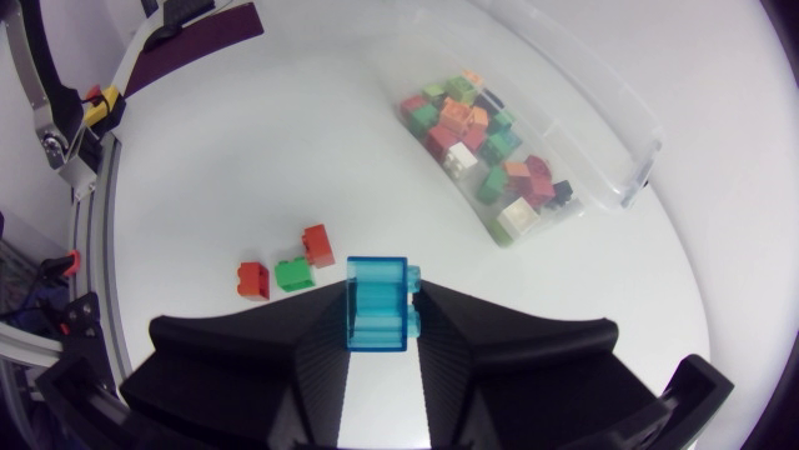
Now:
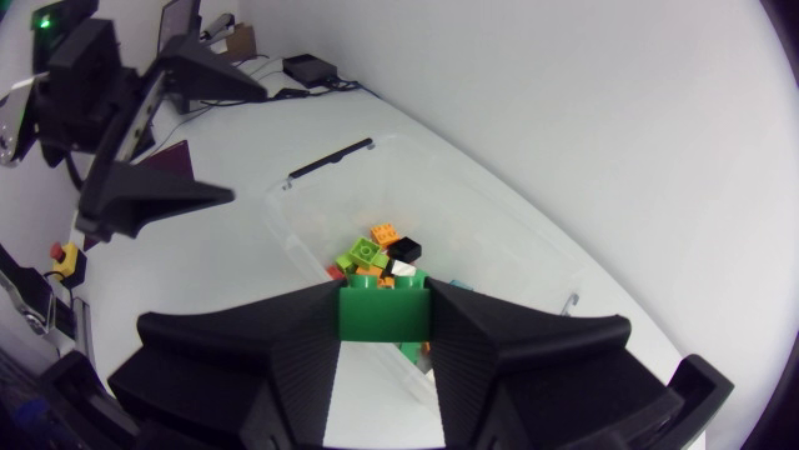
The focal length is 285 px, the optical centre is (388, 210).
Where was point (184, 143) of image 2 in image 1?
[250, 4]
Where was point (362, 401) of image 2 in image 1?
[437, 230]
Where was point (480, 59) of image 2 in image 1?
out of view
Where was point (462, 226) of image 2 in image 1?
[555, 73]
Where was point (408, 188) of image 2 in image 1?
[506, 35]
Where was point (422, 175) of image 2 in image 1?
[522, 24]
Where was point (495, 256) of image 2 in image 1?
[583, 104]
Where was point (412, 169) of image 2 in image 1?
[513, 18]
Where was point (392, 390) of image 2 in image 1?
[469, 223]
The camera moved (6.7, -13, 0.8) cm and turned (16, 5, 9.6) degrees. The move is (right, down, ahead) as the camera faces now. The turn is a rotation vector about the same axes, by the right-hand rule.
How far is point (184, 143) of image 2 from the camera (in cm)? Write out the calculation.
In image 1: (250, 4)
Lens distortion: too large to triangulate
Depth by eye: about 61.5 cm
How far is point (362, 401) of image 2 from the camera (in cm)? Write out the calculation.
In image 1: (437, 230)
Lens distortion: too large to triangulate
Depth by eye: about 28.1 cm
